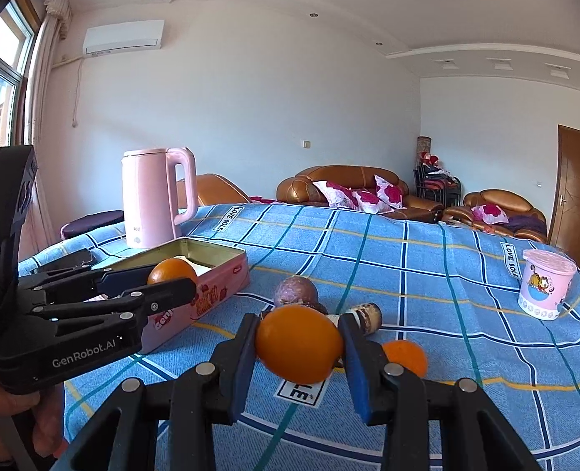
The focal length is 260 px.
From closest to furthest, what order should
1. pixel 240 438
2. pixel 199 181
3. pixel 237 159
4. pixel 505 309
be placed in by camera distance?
pixel 240 438
pixel 505 309
pixel 199 181
pixel 237 159

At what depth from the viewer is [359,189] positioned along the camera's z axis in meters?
2.924

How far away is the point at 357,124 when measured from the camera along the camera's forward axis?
125.11 inches

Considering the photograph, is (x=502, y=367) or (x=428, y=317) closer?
(x=502, y=367)

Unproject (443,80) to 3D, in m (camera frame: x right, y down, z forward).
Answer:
(2.645, -2.796, 3.288)

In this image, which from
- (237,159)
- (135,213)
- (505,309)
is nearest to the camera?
(505,309)

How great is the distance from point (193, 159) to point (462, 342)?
55.4cm

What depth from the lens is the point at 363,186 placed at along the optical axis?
9.819ft

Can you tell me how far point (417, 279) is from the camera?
351 millimetres

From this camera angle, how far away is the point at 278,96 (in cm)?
253.1

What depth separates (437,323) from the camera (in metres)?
0.249

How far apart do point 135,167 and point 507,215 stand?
3.767 metres

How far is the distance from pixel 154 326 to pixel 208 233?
349 mm

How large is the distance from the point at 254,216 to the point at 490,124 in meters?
4.269

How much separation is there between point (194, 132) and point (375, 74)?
278.5 centimetres

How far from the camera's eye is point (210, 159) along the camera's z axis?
92.65 inches

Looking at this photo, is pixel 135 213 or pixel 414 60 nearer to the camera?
pixel 135 213

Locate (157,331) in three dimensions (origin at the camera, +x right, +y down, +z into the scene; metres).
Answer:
(-0.134, 0.094, 0.218)

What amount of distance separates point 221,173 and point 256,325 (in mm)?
2526

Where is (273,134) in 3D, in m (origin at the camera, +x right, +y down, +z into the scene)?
(-0.182, -1.103, 2.631)

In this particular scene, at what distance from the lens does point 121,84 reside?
5.465 feet

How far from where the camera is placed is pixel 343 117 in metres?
3.036

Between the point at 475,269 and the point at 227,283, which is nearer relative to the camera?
the point at 227,283
